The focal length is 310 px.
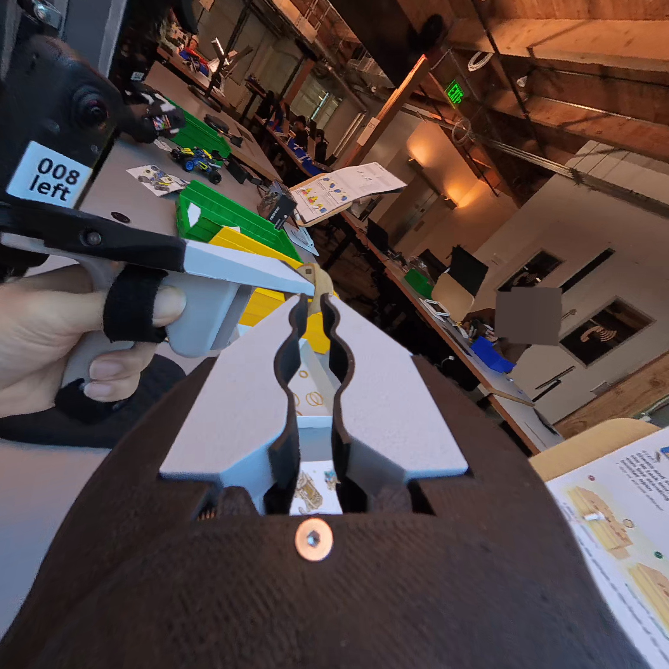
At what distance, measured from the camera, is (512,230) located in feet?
16.504

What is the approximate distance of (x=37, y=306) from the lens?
0.131 meters

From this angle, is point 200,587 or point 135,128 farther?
point 135,128

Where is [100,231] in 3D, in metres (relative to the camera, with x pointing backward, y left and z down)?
(-0.125, 0.099, -0.044)

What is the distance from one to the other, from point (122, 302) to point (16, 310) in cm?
4.4

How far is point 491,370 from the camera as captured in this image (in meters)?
2.054

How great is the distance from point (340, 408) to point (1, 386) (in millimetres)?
174

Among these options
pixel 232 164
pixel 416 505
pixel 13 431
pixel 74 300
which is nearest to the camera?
pixel 416 505

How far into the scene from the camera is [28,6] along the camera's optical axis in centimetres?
40.3

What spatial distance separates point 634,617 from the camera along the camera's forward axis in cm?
36.9

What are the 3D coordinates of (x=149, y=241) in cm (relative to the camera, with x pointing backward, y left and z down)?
(-13.2, 8.1, -4.1)

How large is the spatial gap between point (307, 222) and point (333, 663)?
4.048 feet

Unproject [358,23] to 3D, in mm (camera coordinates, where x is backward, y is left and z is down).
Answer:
(-3916, -309, -4073)

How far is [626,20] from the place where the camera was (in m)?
2.754

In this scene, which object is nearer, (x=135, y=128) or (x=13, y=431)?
(x=13, y=431)

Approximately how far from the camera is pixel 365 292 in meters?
4.335

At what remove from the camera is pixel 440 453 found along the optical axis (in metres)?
0.070

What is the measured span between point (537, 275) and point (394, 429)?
5.422m

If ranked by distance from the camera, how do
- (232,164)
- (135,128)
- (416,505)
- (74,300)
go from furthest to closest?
(232,164)
(135,128)
(74,300)
(416,505)

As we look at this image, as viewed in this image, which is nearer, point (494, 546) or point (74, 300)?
point (494, 546)

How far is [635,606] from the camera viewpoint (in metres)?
0.373

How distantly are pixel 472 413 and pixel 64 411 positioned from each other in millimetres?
206

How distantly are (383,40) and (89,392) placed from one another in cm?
575.8
